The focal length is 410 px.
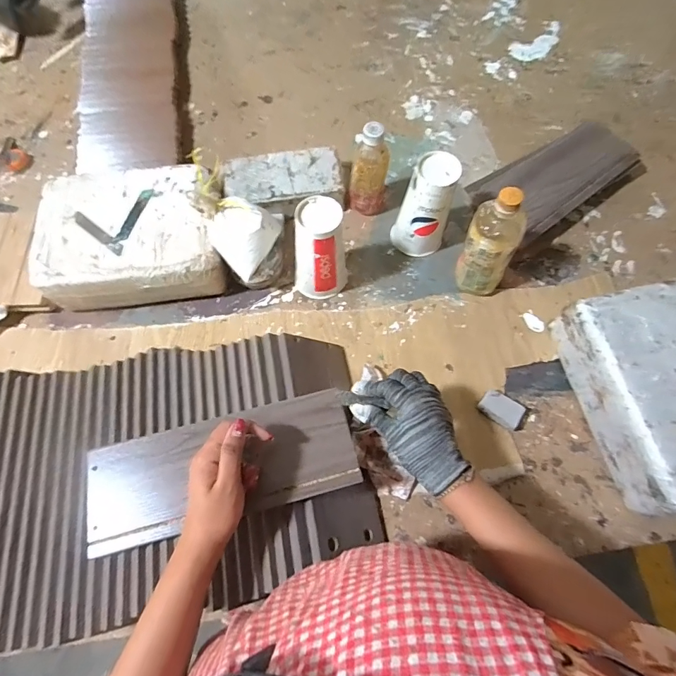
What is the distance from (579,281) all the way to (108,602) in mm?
816

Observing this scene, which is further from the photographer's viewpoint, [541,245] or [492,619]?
[541,245]

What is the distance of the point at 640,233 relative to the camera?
757mm

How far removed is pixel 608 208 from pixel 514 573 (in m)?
0.705

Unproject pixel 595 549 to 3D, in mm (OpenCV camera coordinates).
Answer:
(343, 282, 548)

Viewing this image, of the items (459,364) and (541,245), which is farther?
(541,245)

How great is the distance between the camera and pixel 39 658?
4.114ft

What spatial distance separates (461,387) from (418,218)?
27.8 cm

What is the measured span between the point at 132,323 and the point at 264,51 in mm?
655

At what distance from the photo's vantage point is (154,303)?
68.4 centimetres

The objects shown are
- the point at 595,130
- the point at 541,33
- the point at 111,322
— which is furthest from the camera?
the point at 541,33

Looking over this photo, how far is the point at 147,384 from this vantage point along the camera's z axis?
530mm

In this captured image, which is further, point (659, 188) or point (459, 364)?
point (659, 188)

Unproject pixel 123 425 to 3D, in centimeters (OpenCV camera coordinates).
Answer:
(-26.3, 10.8, 50.3)

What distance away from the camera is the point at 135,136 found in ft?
2.580

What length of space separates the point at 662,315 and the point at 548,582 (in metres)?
0.426

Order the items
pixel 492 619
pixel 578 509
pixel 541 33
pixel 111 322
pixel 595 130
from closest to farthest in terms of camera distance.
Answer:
1. pixel 492 619
2. pixel 578 509
3. pixel 111 322
4. pixel 595 130
5. pixel 541 33

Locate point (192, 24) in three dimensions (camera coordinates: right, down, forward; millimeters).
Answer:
(-321, -691, 905)

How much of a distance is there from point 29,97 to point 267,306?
2.357 feet

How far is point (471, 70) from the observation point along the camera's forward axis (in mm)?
900

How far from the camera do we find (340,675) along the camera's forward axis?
0.693ft

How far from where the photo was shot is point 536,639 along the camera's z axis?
0.705 feet

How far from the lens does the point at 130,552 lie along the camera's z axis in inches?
17.61
